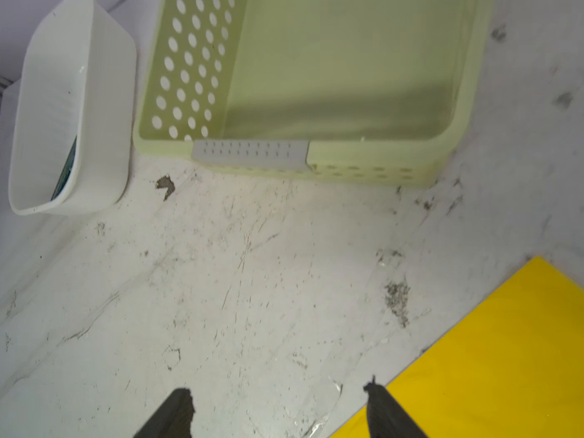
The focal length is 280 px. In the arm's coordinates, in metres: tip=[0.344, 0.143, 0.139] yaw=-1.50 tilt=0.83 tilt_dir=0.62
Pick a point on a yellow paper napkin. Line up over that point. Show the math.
Yellow paper napkin: at (528, 388)
Spot straight below the gripper: (355, 351)
Offset right in the image ~ 0.090 m
Offset up in the image ~ -0.012 m
Image right, in the arm's axes = (cos(yaw), sin(yaw)) = (cos(-1.50), sin(-1.50)) = (0.071, -0.997)
Image up, in the arm's axes = (-sin(yaw), cos(yaw)) = (0.997, 0.071)
Move = offset right * image right + offset up * image up = 0.090 * (0.071, -0.997) + (-0.012) * (0.997, 0.071) = (-0.006, -0.091) m
New position = tip + move = (0.344, 0.143) + (-0.006, -0.091) = (0.338, 0.052) m
Distance to move = sqrt((-0.006)**2 + (-0.091)**2) = 0.091 m
Already lined up (within 0.02 m)? 0.091 >= 0.02, so no
